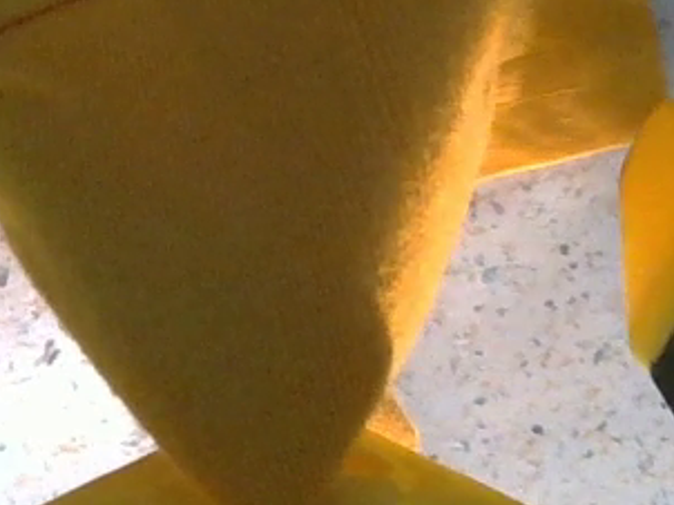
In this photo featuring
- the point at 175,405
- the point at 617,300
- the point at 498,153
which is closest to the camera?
the point at 175,405

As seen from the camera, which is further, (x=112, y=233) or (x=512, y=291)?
(x=512, y=291)

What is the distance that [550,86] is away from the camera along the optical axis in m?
0.162

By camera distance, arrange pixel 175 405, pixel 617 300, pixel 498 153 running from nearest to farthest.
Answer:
pixel 175 405
pixel 498 153
pixel 617 300

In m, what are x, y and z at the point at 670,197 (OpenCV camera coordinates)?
(0.043, -0.007, 0.116)

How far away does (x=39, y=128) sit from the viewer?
9.4 cm

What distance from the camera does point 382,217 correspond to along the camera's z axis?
0.097m

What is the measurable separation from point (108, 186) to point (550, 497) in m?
0.143

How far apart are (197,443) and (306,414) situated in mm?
11

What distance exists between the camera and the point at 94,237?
0.092m

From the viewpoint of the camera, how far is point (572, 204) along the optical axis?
0.583 feet

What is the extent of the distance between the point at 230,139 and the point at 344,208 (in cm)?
1.5

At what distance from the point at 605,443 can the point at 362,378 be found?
0.128 metres

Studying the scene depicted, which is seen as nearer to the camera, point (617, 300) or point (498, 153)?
point (498, 153)

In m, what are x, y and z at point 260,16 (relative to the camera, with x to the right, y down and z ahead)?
(-0.009, -0.027, 0.098)

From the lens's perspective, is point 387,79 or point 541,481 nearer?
point 387,79

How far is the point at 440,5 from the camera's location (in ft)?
0.341

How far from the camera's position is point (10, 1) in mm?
102

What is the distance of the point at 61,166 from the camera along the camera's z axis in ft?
0.305

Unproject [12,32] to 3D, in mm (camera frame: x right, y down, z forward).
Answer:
(-38, -26, 98)

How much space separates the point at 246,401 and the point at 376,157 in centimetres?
3.1

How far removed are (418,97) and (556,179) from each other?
0.263ft

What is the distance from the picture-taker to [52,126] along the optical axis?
94 mm
